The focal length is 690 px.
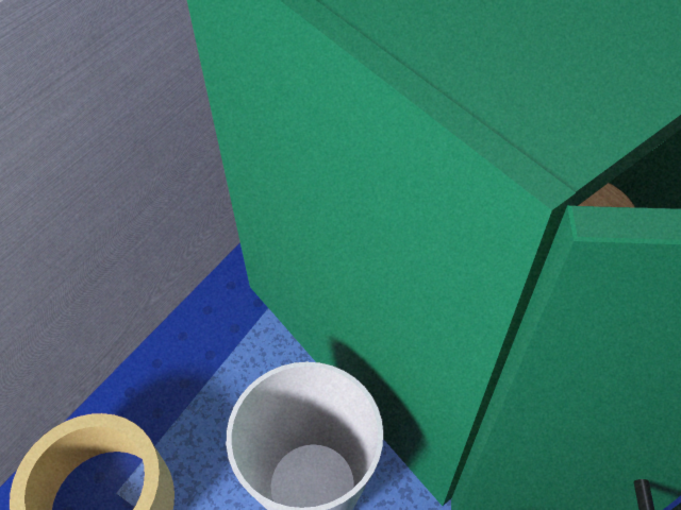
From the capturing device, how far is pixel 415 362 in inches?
14.80

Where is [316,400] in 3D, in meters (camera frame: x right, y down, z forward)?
(-0.016, 0.096, 0.456)

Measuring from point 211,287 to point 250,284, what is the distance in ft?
0.118

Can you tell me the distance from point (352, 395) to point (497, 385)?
0.422ft

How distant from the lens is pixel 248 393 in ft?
1.373

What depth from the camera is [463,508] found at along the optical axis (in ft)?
1.452

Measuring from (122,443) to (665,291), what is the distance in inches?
15.12

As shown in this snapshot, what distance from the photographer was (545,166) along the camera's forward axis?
0.228 meters

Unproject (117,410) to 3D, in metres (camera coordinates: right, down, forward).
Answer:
(-0.169, 0.118, 0.524)

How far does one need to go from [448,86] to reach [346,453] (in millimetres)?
310

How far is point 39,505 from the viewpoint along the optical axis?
0.460 m

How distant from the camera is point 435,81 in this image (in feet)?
0.830

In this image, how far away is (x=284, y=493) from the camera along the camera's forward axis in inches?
18.91

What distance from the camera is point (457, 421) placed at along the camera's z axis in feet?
1.224

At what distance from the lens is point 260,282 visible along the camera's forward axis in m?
0.549

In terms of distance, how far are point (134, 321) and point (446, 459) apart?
0.739 m

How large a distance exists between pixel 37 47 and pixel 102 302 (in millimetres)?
395

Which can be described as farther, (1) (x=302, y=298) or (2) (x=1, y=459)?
(2) (x=1, y=459)

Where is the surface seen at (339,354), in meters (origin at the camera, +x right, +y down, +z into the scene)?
(0.000, 0.069, 0.480)
